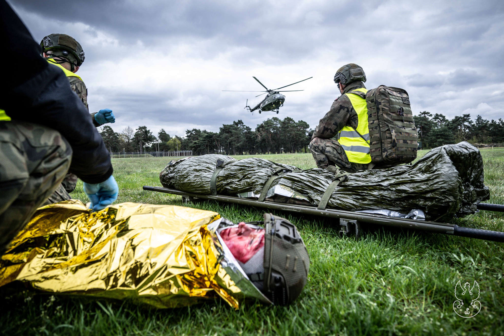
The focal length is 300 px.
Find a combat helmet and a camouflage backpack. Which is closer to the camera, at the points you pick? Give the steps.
Combat helmet: pixel (282, 262), depth ≈ 90.3 cm
Camouflage backpack: pixel (390, 125), depth ≈ 175.1 cm
Comparison: 90.3 < 175.1
Closer to the camera: combat helmet
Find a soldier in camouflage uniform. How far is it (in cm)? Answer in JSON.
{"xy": [70, 65], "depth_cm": 190.9}
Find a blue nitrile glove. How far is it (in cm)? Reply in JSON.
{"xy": [102, 193], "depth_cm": 106.2}
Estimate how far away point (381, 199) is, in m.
1.42
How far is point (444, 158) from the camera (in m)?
1.30
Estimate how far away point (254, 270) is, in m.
0.93
